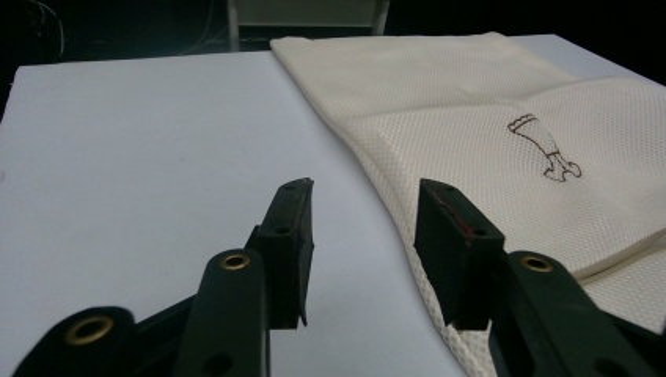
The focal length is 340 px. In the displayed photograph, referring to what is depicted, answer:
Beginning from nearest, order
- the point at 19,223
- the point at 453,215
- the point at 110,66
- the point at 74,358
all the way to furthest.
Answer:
1. the point at 74,358
2. the point at 453,215
3. the point at 19,223
4. the point at 110,66

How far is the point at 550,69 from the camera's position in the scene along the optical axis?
45.9 cm

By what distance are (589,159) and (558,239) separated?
0.132 metres

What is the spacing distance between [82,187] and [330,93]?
0.220 meters

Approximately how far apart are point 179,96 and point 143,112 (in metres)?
0.036

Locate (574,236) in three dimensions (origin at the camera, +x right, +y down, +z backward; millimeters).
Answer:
(175, 35, -246)

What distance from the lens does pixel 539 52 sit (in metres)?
0.506

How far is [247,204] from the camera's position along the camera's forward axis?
0.236 meters

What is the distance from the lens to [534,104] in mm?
347

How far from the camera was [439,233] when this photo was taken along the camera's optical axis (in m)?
0.088

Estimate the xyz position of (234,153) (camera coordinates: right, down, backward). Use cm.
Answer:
(-7.8, -2.8, -27.0)

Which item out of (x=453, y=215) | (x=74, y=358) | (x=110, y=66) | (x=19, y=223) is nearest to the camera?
(x=74, y=358)

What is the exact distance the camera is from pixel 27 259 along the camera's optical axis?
0.191 meters

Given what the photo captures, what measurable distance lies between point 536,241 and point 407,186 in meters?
0.098

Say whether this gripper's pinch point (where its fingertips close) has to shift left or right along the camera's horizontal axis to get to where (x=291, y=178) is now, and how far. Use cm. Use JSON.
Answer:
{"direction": "left", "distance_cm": 4.1}

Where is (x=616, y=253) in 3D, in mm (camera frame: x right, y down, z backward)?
(200, 46, -239)

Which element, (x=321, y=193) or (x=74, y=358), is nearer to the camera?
(x=74, y=358)

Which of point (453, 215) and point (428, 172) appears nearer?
point (453, 215)

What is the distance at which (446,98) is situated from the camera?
368 mm

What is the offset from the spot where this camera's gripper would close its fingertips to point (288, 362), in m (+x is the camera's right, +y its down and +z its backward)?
(-0.032, 0.080, -0.057)

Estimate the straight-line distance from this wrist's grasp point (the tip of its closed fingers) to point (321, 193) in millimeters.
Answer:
140

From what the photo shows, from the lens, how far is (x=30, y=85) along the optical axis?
299 mm

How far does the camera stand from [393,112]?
283 mm

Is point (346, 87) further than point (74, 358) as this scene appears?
Yes

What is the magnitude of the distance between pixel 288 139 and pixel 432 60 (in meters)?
0.245

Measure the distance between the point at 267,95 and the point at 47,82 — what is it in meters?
0.196

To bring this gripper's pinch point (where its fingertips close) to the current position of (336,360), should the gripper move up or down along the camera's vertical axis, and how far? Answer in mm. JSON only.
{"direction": "down", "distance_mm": 80}
